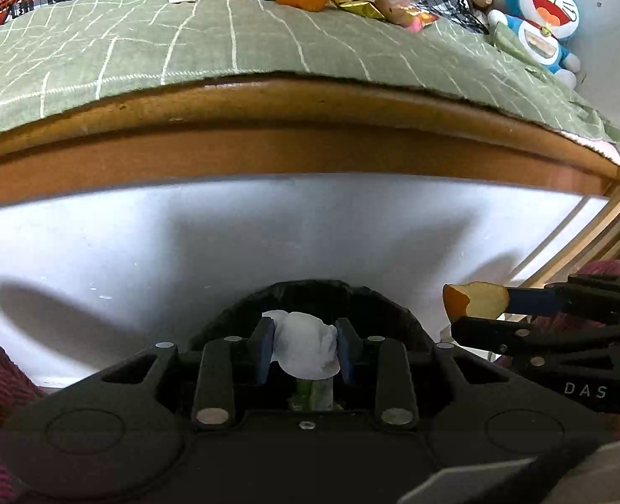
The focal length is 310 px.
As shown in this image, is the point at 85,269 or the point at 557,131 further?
the point at 85,269

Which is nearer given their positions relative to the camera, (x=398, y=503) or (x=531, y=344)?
(x=398, y=503)

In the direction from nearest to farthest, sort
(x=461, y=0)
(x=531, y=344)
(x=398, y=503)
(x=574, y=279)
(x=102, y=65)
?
1. (x=398, y=503)
2. (x=102, y=65)
3. (x=531, y=344)
4. (x=574, y=279)
5. (x=461, y=0)

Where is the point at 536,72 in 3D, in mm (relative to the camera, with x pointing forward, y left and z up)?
(341, -364, 285)

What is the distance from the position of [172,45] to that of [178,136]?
0.048m

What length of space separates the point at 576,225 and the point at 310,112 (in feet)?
1.776

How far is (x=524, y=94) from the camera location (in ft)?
0.659

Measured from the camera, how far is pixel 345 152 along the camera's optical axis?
177 millimetres

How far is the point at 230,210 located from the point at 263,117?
0.105 metres

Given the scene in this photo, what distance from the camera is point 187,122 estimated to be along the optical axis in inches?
5.33

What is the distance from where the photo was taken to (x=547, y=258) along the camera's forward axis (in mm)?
489

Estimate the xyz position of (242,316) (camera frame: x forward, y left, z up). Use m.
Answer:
(0.306, 0.068, -0.065)

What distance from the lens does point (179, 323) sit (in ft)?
1.144

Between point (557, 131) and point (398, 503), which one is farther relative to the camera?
point (557, 131)

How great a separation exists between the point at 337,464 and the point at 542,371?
11.0 centimetres

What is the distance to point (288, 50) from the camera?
4.74 inches

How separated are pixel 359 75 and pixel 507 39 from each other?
1.640 ft

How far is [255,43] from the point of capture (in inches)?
4.80

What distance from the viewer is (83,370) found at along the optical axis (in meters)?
0.401

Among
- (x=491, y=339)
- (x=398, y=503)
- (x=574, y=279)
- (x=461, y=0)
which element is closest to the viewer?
(x=398, y=503)

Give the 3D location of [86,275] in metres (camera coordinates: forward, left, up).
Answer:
(0.241, 0.210, -0.022)

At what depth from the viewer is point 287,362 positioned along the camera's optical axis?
0.137m

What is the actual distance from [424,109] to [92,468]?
0.188 m
